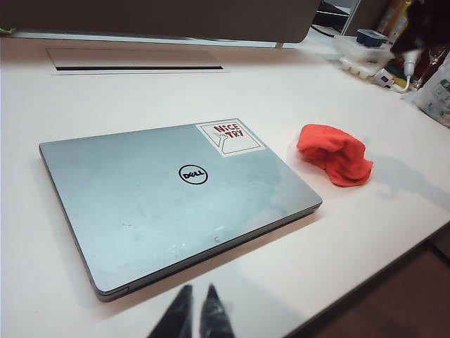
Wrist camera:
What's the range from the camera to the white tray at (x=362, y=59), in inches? 40.2 inches
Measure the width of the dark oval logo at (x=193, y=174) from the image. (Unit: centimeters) 4.0 centimeters
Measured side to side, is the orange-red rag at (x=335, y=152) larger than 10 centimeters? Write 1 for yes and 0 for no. 0
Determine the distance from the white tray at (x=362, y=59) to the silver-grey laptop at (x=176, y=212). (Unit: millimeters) 896 millimeters
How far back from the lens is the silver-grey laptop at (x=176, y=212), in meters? 0.383 meters
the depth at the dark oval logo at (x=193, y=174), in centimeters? 44.2 centimeters
